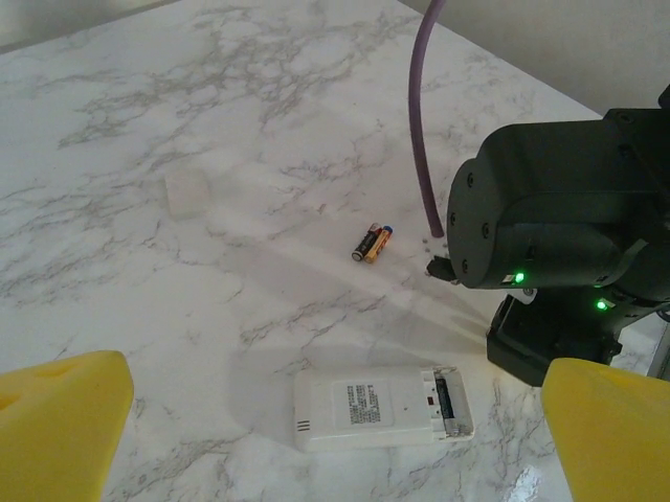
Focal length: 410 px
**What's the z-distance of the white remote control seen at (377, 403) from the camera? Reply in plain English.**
That's 11.2 in.

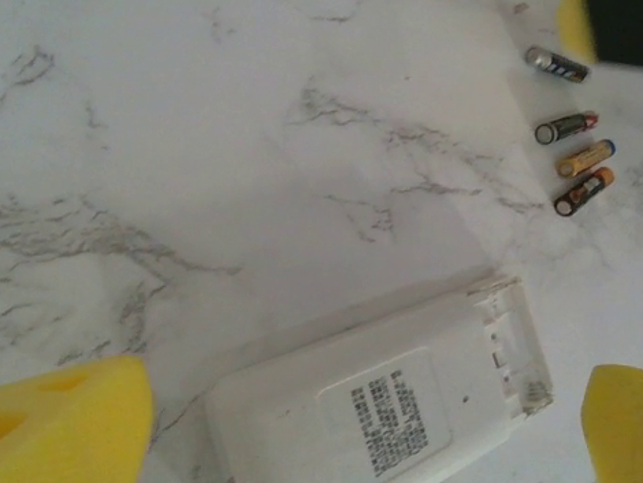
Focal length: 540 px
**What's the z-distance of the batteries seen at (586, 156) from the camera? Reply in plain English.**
That's 9.8 in.

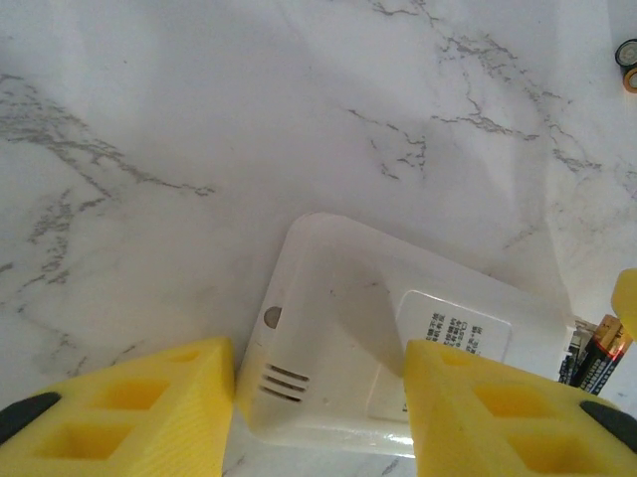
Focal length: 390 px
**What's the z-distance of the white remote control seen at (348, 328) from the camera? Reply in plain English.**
That's 3.5 in.

